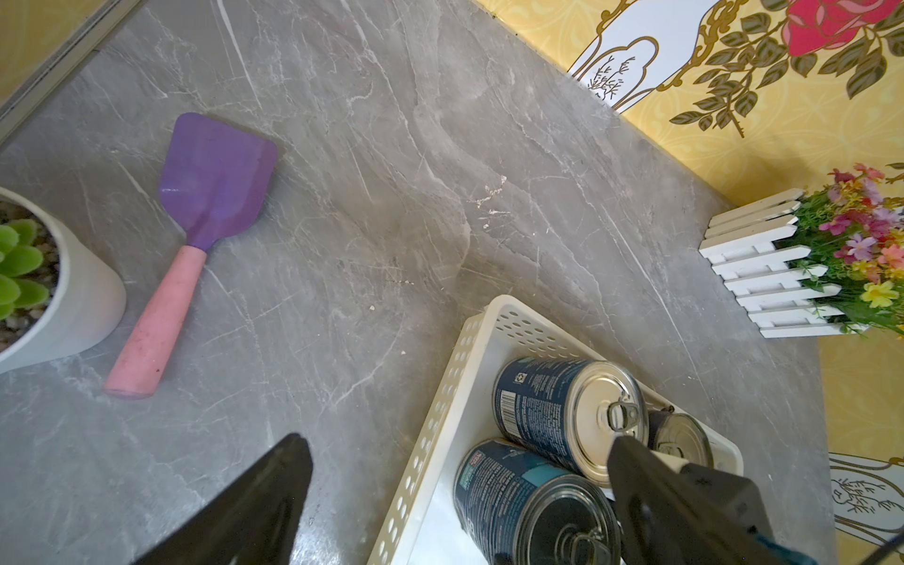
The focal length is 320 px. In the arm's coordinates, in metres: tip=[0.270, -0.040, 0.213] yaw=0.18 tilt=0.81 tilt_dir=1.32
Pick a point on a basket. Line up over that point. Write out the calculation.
Basket: pixel (422, 499)
Spot straight below the gripper: (361, 390)
Gap right in the image: about 0.032 m
Gap up in the image: about -0.059 m
Image right, in the arm's axes = (cos(yaw), sin(yaw)) = (cos(0.18), sin(0.18)) = (0.984, 0.179)
Image up, in the arm's axes = (-sin(yaw), cos(yaw)) = (-0.179, 0.984)
Move = gap right * image right + gap up * image up = 0.032 * (0.984, 0.179) + (-0.059) * (-0.179, 0.984) = (0.042, -0.052) m
Target = tip + move = (0.270, -0.040) + (0.042, -0.052) = (0.312, -0.092) m
Distance to move = sqrt(0.042^2 + (-0.052)^2) = 0.067 m
Lined up already (within 0.02 m)? 0.067 >= 0.02, so no
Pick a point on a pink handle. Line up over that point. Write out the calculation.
Pink handle: pixel (136, 373)
Spot straight below the gripper: (361, 390)
Gap right in the image: about -0.146 m
Gap up in the image: about 0.018 m
Image right, in the arm's axes = (cos(yaw), sin(yaw)) = (cos(0.18), sin(0.18)) = (0.984, 0.179)
Image up, in the arm's axes = (-sin(yaw), cos(yaw)) = (-0.179, 0.984)
Move = gap right * image right + gap up * image up = -0.146 * (0.984, 0.179) + 0.018 * (-0.179, 0.984) = (-0.147, -0.008) m
Target = tip + move = (0.270, -0.040) + (-0.147, -0.008) = (0.123, -0.048) m
Distance to move = sqrt((-0.147)^2 + (-0.008)^2) = 0.147 m
Lined up already (within 0.02 m)? 0.147 >= 0.02, so no
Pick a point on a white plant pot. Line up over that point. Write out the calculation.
White plant pot: pixel (83, 314)
Spot straight below the gripper: (361, 390)
Gap right in the image: about -0.165 m
Gap up in the image: about 0.049 m
Image right, in the arm's axes = (cos(yaw), sin(yaw)) = (cos(0.18), sin(0.18)) = (0.984, 0.179)
Image up, in the arm's axes = (-sin(yaw), cos(yaw)) = (-0.179, 0.984)
Move = gap right * image right + gap up * image up = -0.165 * (0.984, 0.179) + 0.049 * (-0.179, 0.984) = (-0.171, 0.019) m
Target = tip + move = (0.270, -0.040) + (-0.171, 0.019) = (0.099, -0.021) m
Distance to move = sqrt((-0.171)^2 + 0.019^2) = 0.172 m
Lined up already (within 0.02 m)? 0.172 >= 0.02, so no
